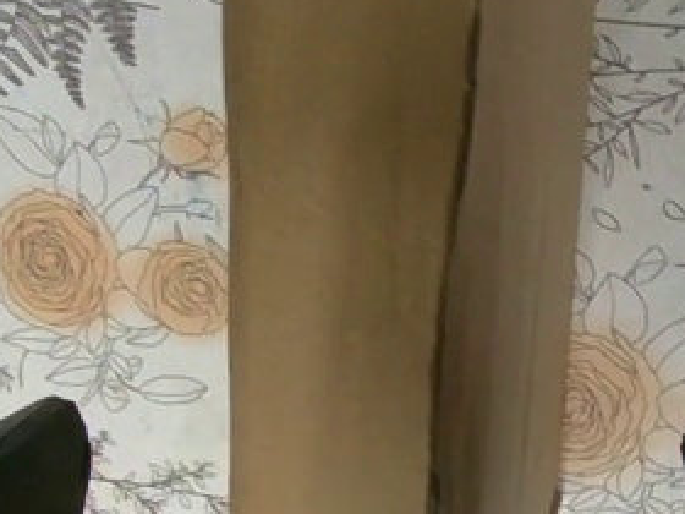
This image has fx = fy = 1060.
Give the depth of the paper box at (360, 182) relative to the camera. Reply in plain English.
The range from the camera to the paper box at (360, 182) is 15.9 cm.
Q: distance between the paper box at (360, 182) and point (456, 343)? Reply in plain English.
A straight line from the paper box at (360, 182) to point (456, 343) would be 4.4 cm long.
Estimate the distance between the camera and point (348, 3). Reply in plain English.
The distance from the camera to point (348, 3) is 15.3 cm.
Which is the more faraway one, point (390, 258) or point (108, 201)? Reply in plain English.
Of point (390, 258) and point (108, 201), the camera is farther from point (108, 201).
Checking: how far is point (174, 84) from my camera right now? Reply in plain English.
The depth of point (174, 84) is 27.2 cm.
How far is point (651, 263) from me, looking through this camera? Reply in plain English.
Point (651, 263) sits 24.5 cm from the camera.
Estimate how far from the lens point (456, 343) is. Reply in plain English.
The z-distance from the camera to point (456, 343) is 12.2 cm.
